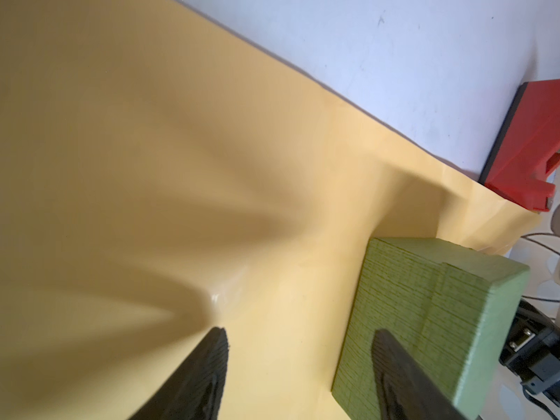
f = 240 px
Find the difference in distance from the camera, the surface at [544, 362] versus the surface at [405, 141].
76mm
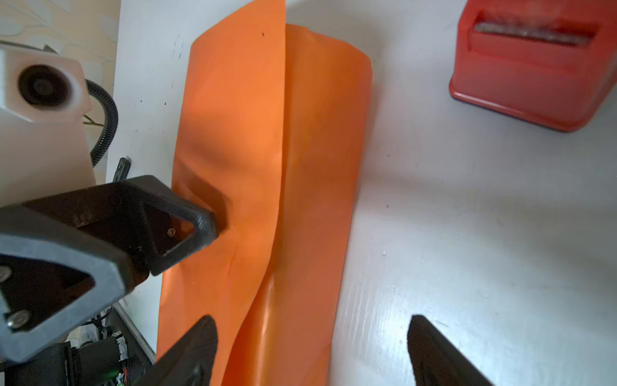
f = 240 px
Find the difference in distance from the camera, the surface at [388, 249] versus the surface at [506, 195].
38mm
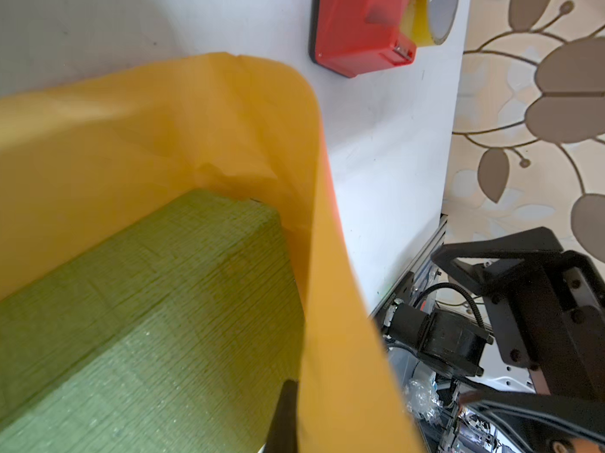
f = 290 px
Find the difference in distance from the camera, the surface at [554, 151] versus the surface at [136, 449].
423mm
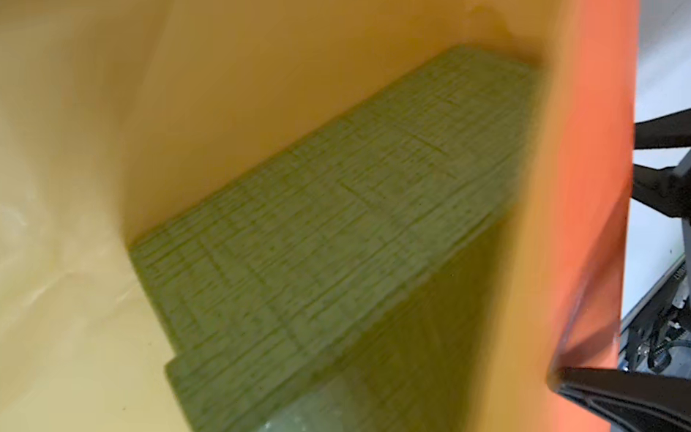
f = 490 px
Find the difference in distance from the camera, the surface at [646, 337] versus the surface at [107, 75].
304mm
